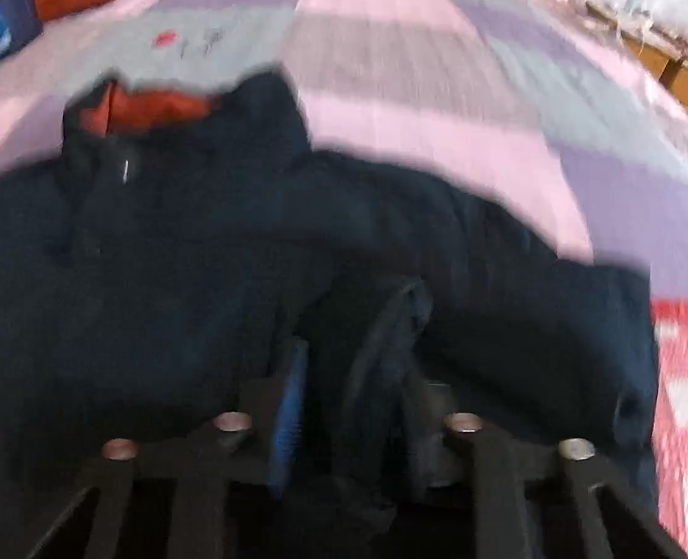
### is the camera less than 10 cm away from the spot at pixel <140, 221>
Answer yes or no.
no

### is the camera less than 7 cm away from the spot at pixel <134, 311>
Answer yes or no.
no

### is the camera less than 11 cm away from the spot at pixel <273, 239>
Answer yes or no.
no

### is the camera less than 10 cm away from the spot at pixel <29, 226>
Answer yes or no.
no

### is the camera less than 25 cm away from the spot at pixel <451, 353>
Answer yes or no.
yes

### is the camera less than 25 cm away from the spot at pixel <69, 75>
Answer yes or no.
no

